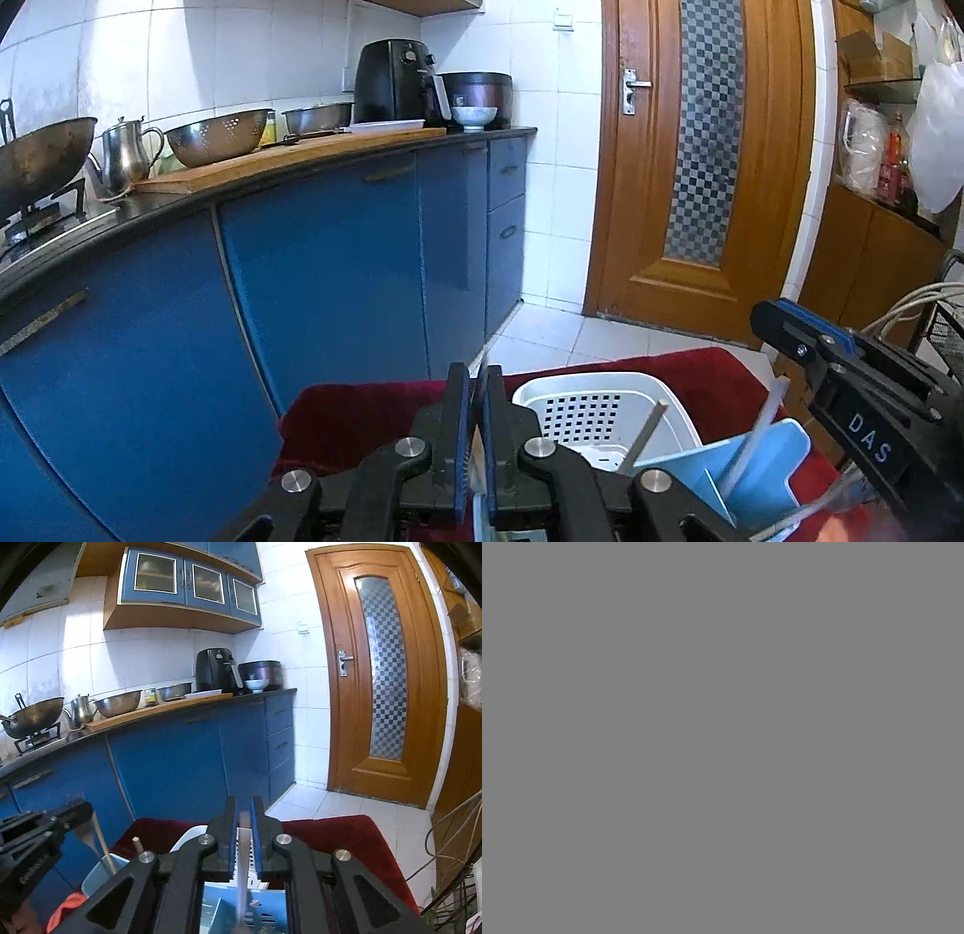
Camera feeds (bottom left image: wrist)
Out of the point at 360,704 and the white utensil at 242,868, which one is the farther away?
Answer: The point at 360,704 is more distant.
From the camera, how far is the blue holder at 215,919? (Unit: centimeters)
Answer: Close to 10.5 centimeters.
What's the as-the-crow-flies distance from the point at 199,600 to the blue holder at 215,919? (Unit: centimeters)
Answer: Roughly 125.3 centimeters.
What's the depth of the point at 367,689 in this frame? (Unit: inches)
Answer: Maybe 41.7 inches.
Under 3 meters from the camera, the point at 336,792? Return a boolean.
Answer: true
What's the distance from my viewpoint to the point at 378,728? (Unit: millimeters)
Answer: I'd estimate 1075 millimeters.
